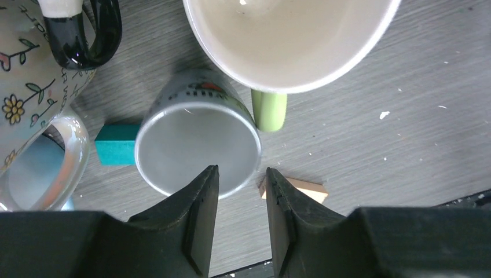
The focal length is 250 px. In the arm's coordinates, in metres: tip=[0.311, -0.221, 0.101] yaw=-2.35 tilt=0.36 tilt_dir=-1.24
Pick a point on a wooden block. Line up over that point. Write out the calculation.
Wooden block: pixel (312, 189)
Spot straight below the gripper: (239, 162)
Error right in the picture ≈ 0.092 m
Error up in the picture ≈ -0.099 m
Picture right, in the arm's axes = (cos(yaw), sin(yaw)) = (cos(-2.35), sin(-2.35)) = (-0.703, -0.711)
Picture up, in the arm's axes = (-sin(yaw), cos(yaw)) = (0.711, -0.703)
Move = error right × picture right + error up × picture up = 0.092 × (-0.703, -0.711) + (-0.099) × (0.711, -0.703) = (-0.135, 0.004) m
New position = tip + move = (0.311, -0.221) + (-0.135, 0.004) = (0.176, -0.217) m
Length of the move = √((-0.135)² + 0.004²) = 0.135 m
Already lined up (within 0.02 m)? 0.135 ≥ 0.02, so no
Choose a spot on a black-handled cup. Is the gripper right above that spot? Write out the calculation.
Black-handled cup: pixel (79, 58)
Spot straight below the gripper: (239, 162)
Error right in the picture ≈ -0.067 m
Error up in the picture ≈ 0.070 m
Picture right, in the arm's axes = (cos(yaw), sin(yaw)) = (cos(-2.35), sin(-2.35)) = (-0.703, -0.711)
Picture up, in the arm's axes = (-sin(yaw), cos(yaw)) = (0.711, -0.703)
Move = error right × picture right + error up × picture up = -0.067 × (-0.703, -0.711) + 0.070 × (0.711, -0.703) = (0.097, -0.002) m
New position = tip + move = (0.311, -0.221) + (0.097, -0.002) = (0.408, -0.223) m
Length of the move = √(0.097² + (-0.002)²) = 0.097 m
Lined up (within 0.02 m)? 0.097 ≥ 0.02, so no
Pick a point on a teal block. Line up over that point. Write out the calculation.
Teal block: pixel (116, 136)
Spot straight below the gripper: (239, 162)
Error right in the picture ≈ -0.090 m
Error up in the picture ≈ -0.007 m, ignoring height (the point only appears above the landing spot because of the viewpoint)
Picture right, in the arm's axes = (cos(yaw), sin(yaw)) = (cos(-2.35), sin(-2.35)) = (-0.703, -0.711)
Picture up, in the arm's axes = (-sin(yaw), cos(yaw)) = (0.711, -0.703)
Move = error right × picture right + error up × picture up = -0.090 × (-0.703, -0.711) + (-0.007) × (0.711, -0.703) = (0.058, 0.069) m
New position = tip + move = (0.311, -0.221) + (0.058, 0.069) = (0.369, -0.152) m
Length of the move = √(0.058² + 0.069²) = 0.090 m
Already lined up (within 0.02 m)? 0.090 ≥ 0.02, so no
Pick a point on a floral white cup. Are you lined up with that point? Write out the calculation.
Floral white cup: pixel (40, 86)
Spot straight below the gripper: (239, 162)
Error right in the picture ≈ -0.088 m
Error up in the picture ≈ 0.058 m
Picture right, in the arm's axes = (cos(yaw), sin(yaw)) = (cos(-2.35), sin(-2.35)) = (-0.703, -0.711)
Picture up, in the arm's axes = (-sin(yaw), cos(yaw)) = (0.711, -0.703)
Move = error right × picture right + error up × picture up = -0.088 × (-0.703, -0.711) + 0.058 × (0.711, -0.703) = (0.103, 0.022) m
New position = tip + move = (0.311, -0.221) + (0.103, 0.022) = (0.414, -0.199) m
Length of the move = √(0.103² + 0.022²) = 0.105 m
Lined up (within 0.02 m)? 0.105 ≥ 0.02, so no
